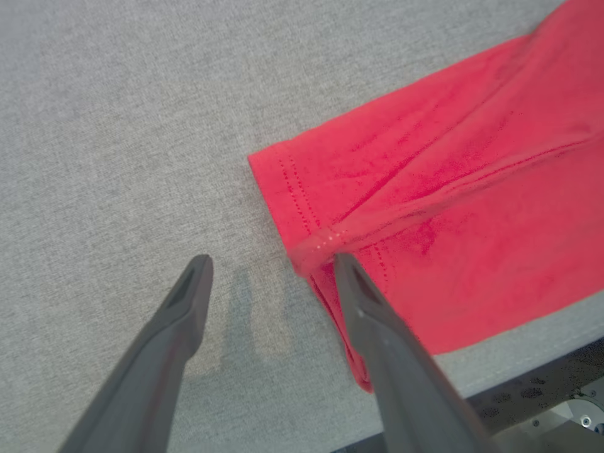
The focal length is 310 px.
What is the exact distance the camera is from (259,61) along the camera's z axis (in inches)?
6.35

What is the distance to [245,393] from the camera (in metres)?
0.15

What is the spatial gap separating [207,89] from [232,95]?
0.01 m

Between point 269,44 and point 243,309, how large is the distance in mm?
137

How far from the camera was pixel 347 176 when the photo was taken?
15.5 centimetres

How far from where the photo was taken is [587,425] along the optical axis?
360 mm

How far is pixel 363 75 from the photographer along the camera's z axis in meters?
0.16

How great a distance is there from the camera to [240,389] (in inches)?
5.84

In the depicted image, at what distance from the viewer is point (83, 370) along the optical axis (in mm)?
142

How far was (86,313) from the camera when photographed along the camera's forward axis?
0.474ft

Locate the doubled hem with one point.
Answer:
(313, 242)

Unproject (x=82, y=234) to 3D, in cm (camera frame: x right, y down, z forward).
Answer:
(-11.1, 0.4, 14.8)

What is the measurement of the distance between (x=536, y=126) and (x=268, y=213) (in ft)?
0.46

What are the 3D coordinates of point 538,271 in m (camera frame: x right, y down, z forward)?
(0.117, 0.022, 0.157)

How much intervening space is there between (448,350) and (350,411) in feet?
0.19
